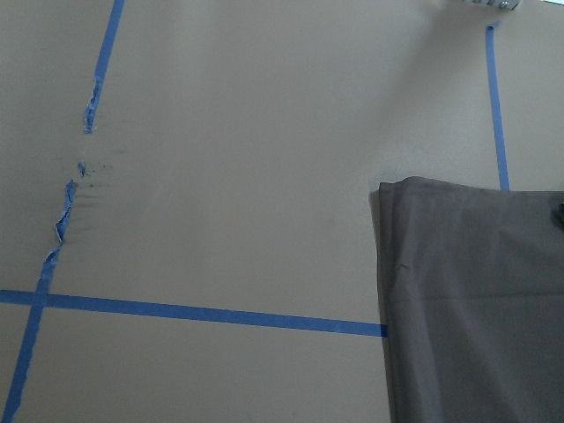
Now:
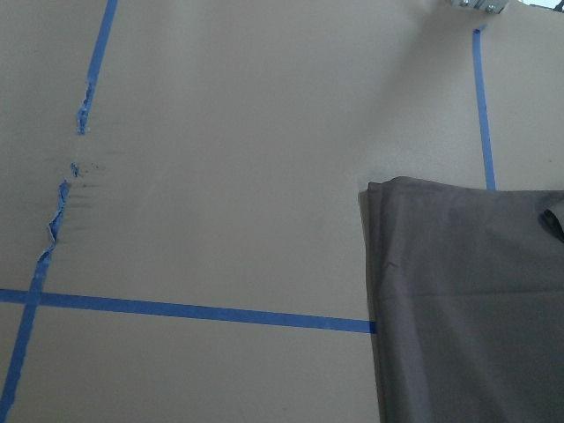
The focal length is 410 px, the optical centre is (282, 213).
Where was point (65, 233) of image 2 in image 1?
[72, 234]
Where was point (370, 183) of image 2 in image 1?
[381, 183]
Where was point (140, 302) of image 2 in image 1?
[147, 304]
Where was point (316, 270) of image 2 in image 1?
[326, 272]
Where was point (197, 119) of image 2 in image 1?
[206, 118]
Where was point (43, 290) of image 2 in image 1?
[50, 291]
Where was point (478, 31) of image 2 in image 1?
[491, 28]
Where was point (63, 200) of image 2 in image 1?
[70, 200]
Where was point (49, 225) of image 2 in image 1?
[56, 225]
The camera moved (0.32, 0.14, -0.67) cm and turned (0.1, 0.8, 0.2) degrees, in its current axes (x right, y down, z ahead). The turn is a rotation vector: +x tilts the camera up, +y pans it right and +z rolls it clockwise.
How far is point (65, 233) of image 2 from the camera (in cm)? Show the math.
Match in image 1: (72, 234)
Lens distortion: small
Without the rotation = (72, 234) rotated by (-0.1, -0.8, -0.2) degrees = (65, 236)
Disparity in y = 236 − 233 = 3 px, too small to triangulate
Depth ≈ 33.6 cm
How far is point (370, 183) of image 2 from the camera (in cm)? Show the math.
Match in image 1: (381, 183)
Lens distortion: small
Without the rotation = (381, 183) rotated by (-0.1, -0.8, -0.2) degrees = (375, 183)
Disparity in x = 375 − 370 = 5 px, too small to triangulate
Depth ≈ 39.1 cm
